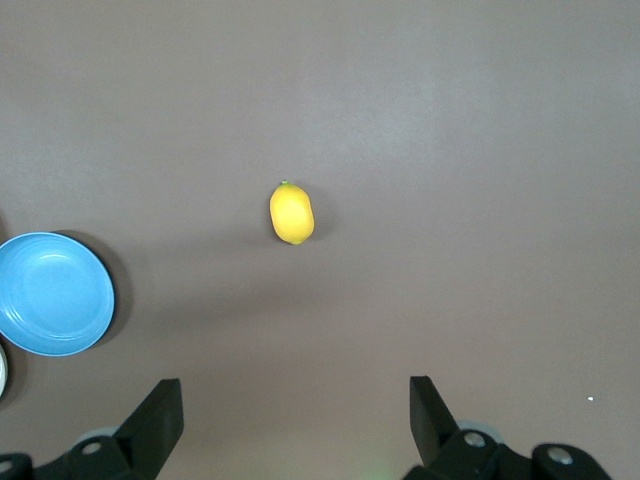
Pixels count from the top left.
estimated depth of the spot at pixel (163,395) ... 0.134 m
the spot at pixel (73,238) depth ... 0.597 m
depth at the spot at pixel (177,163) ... 0.580 m
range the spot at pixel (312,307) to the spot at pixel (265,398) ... 0.178 m
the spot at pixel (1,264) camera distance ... 0.582 m
